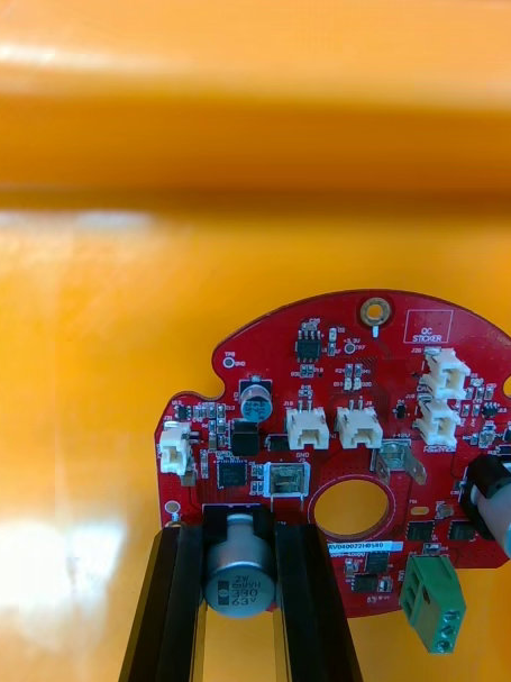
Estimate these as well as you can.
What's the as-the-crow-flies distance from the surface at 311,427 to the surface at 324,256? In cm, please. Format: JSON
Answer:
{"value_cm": 5.3}
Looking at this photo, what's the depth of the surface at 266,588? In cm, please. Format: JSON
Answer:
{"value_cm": 9.5}
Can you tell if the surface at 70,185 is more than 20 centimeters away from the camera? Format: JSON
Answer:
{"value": false}
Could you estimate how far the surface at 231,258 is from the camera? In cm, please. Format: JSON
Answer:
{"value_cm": 12.5}
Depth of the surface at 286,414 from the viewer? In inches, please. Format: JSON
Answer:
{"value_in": 4.1}
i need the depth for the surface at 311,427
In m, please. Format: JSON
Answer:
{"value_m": 0.100}
